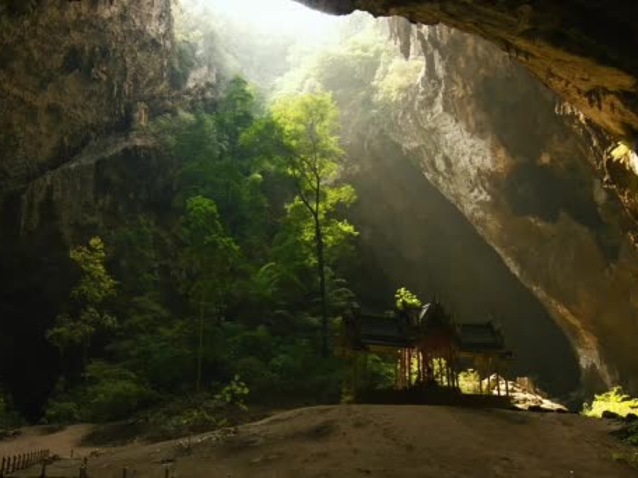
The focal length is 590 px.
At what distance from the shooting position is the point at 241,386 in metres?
19.9

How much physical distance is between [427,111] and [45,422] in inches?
842

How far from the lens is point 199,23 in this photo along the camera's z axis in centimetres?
4388

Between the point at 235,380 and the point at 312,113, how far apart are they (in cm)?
1276

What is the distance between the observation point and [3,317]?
24.2m

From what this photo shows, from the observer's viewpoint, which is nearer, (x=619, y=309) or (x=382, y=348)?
(x=382, y=348)

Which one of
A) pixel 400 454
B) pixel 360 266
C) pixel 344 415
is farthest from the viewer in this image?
pixel 360 266

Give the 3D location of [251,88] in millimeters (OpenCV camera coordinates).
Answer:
(-4299, -9499, 37350)

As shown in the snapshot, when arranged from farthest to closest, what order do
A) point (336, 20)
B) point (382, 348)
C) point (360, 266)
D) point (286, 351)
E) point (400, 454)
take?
1. point (336, 20)
2. point (360, 266)
3. point (286, 351)
4. point (382, 348)
5. point (400, 454)

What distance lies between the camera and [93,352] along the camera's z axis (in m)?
24.3

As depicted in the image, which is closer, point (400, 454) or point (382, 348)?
point (400, 454)

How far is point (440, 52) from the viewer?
85.1ft

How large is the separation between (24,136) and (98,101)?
14.3 ft

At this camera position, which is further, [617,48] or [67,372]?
[67,372]

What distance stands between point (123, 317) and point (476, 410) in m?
15.9

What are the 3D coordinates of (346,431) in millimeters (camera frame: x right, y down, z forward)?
(562, 4005, 12395)

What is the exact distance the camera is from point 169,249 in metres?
27.9

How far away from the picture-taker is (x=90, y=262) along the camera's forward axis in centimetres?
2435

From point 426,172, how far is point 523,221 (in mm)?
7588

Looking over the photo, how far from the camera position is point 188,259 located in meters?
22.5

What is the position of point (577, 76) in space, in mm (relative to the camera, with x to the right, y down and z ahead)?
(5603, -3545, 13166)

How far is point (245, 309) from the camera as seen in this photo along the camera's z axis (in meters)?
25.3

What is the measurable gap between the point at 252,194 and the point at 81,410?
1313 centimetres
